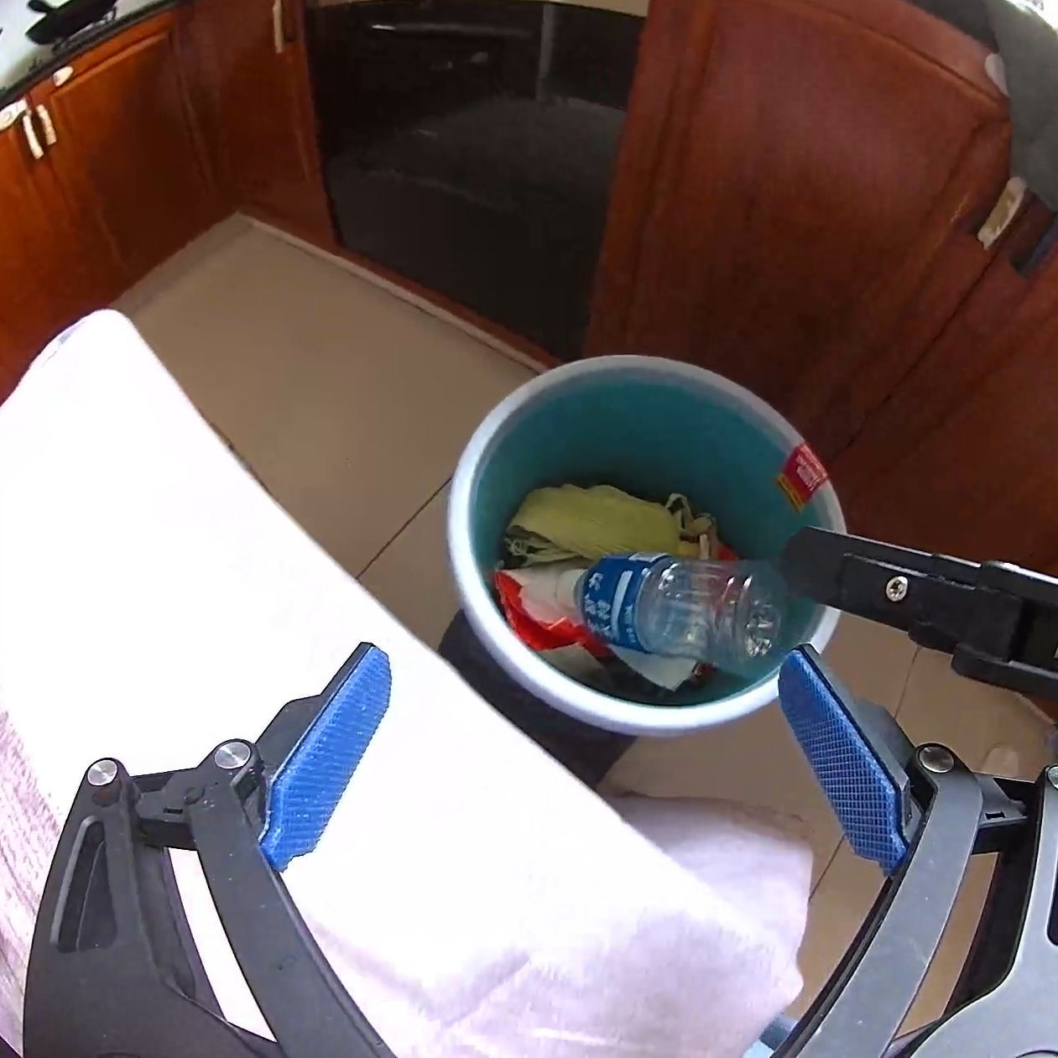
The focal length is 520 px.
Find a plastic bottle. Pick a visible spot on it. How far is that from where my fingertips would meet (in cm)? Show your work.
Where the fingertips would meet: pixel (580, 647), depth ≈ 13.1 cm
Plastic bottle: pixel (664, 605), depth ≈ 28.7 cm
Forward = object depth − fingertip depth = 28.7 − 13.1 = 15.6 cm
Right of the fingertips ≈ 4.7 cm
Down from the fingertips ≈ 1.8 cm
Straight-line distance = √(forward² + right² + down²) = √(15.6² + 4.7² + 1.8²) = 16.4 cm
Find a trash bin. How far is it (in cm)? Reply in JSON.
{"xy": [654, 427], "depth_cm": 36.9}
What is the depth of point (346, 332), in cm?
87.1
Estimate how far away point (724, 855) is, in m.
0.24
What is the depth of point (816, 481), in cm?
30.4
